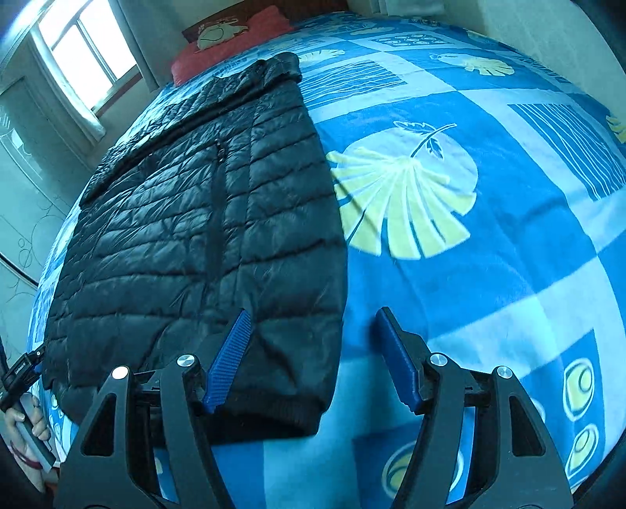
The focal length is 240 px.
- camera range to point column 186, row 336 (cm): 12
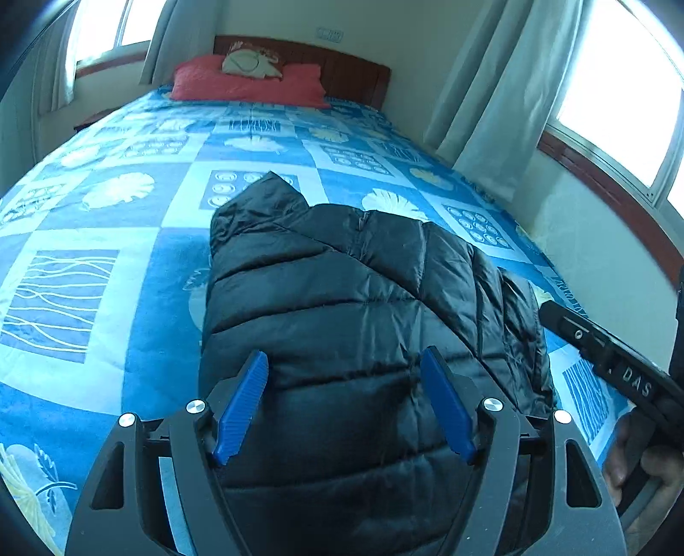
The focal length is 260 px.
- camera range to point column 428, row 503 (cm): 8
